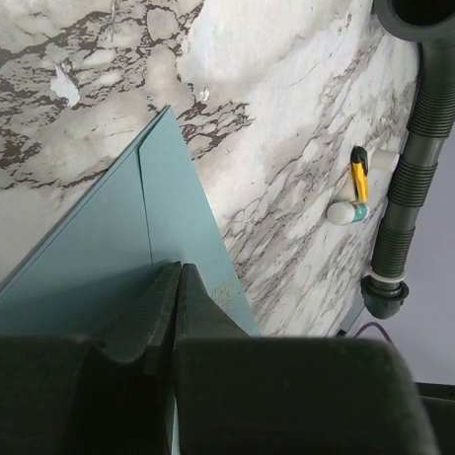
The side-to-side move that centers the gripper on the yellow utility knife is 13.6 centimetres right.
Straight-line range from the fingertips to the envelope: 3.1 centimetres.
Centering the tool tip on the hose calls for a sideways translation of 14.5 centimetres right.
